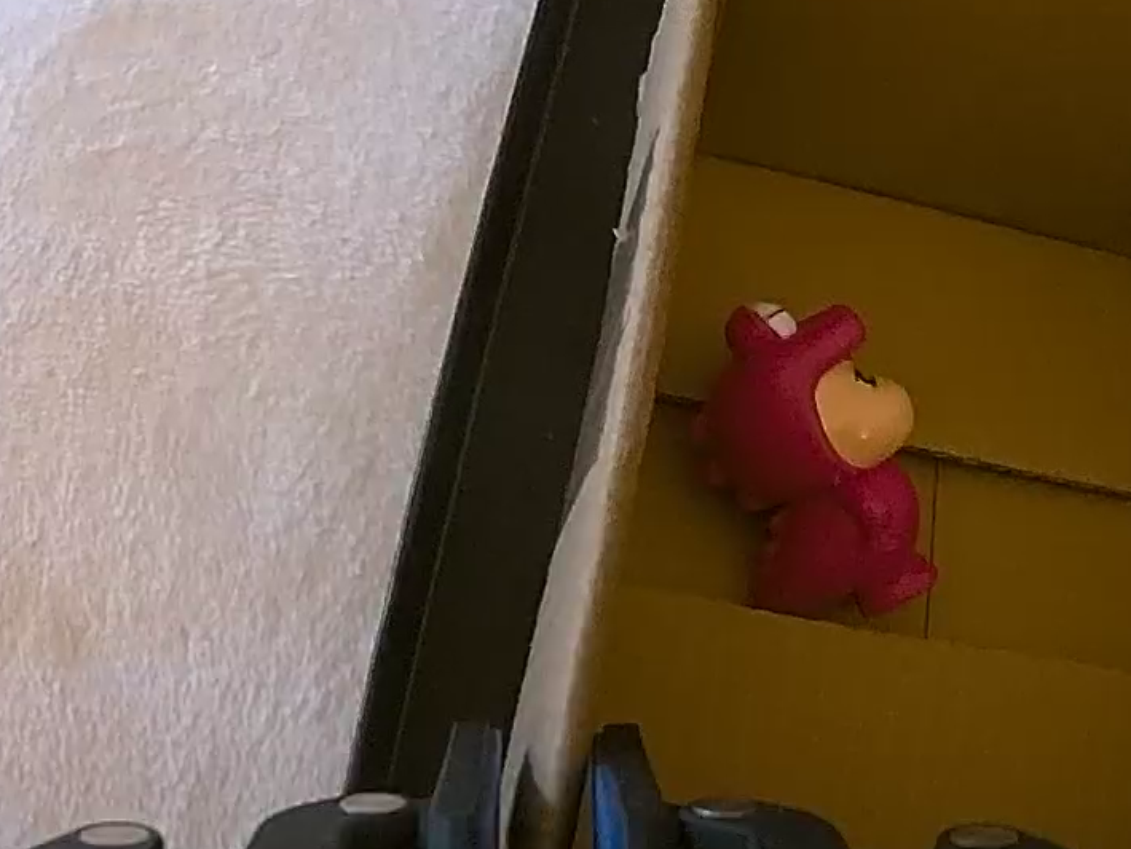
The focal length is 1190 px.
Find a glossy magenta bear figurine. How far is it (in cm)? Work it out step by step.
Location: (801, 434)
Endpoints: (788, 314), (830, 608)
Size in pixels = sqrt((830 - 788)**2 + (608 - 314)**2) = 297 px
Real size ~ 5.5 cm
Depth = focal length * real size / size in pixels = 1190 * 5.5 / 297 = 22.0 cm
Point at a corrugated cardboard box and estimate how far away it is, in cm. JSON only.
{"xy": [1120, 211], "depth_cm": 24.4}
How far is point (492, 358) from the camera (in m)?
0.258
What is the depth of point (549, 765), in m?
0.137
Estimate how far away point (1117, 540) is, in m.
0.238
